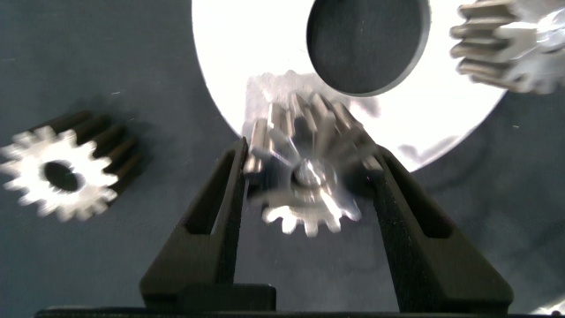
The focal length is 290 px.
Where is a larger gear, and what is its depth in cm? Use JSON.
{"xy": [309, 155], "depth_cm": 9.9}
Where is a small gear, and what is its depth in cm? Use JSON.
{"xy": [69, 164], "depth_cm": 12.0}
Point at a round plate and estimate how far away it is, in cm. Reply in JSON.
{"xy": [418, 117], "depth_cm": 13.3}
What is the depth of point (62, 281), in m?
0.166
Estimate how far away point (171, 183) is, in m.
0.144
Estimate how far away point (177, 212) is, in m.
0.151
